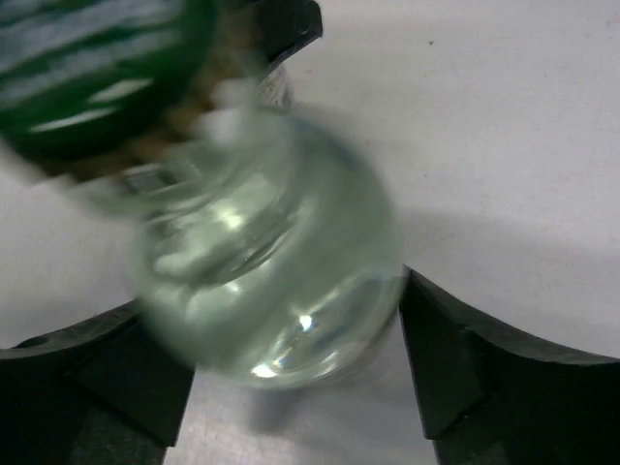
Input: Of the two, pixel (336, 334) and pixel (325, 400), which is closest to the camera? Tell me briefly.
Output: Checking pixel (336, 334) against pixel (325, 400), the one with less depth is pixel (336, 334).
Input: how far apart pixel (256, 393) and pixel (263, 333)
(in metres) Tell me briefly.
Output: Taking depth into account, pixel (256, 393) and pixel (263, 333) are 0.095 metres apart.
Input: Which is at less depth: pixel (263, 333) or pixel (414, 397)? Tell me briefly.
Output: Between pixel (263, 333) and pixel (414, 397), the one more in the foreground is pixel (263, 333).
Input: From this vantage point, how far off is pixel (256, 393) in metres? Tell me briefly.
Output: In this image, the depth of pixel (256, 393) is roughly 0.180 metres.
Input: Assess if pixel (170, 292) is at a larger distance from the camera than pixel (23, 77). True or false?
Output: True.
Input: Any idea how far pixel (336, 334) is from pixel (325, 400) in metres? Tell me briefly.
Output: distance from pixel (336, 334) to pixel (325, 400) is roughly 0.085 metres
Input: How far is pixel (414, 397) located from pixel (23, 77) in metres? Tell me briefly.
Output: The direct distance between pixel (414, 397) and pixel (23, 77) works out to 0.172 metres.
